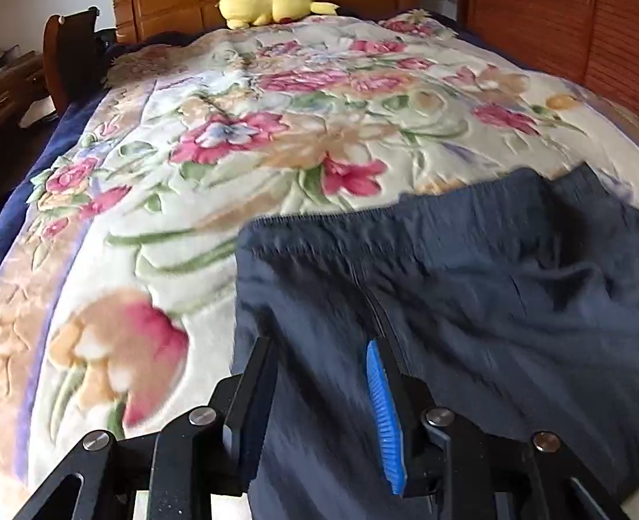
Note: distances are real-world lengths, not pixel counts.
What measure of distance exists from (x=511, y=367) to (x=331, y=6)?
142.4cm

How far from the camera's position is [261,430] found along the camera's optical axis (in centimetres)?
8.2

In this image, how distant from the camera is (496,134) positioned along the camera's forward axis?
1.756 ft

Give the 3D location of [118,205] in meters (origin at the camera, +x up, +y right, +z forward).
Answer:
(0.077, -0.286, 0.451)

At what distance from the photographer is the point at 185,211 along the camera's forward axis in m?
0.42

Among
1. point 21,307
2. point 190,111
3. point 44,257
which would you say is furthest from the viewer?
point 190,111

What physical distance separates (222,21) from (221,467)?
1666 mm

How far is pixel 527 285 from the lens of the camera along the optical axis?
257mm

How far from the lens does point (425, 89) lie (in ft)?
2.21

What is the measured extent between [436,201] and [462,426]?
0.26 meters

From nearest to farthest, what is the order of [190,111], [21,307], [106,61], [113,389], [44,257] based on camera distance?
[113,389] < [21,307] < [44,257] < [190,111] < [106,61]

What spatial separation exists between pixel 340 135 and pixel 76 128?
67.2 centimetres

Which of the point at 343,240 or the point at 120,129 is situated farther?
the point at 120,129

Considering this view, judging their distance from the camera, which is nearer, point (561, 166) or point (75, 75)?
point (561, 166)

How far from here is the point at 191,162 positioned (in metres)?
0.51

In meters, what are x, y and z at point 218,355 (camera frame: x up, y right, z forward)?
(-0.075, -0.081, 0.272)

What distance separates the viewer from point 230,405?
8.0 cm

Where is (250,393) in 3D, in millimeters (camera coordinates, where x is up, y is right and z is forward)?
(-33, -17, 83)

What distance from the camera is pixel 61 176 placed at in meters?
0.55

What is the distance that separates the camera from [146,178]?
0.49 meters

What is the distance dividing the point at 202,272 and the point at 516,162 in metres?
0.46

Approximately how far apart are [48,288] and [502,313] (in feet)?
1.56

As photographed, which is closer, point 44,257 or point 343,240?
point 343,240
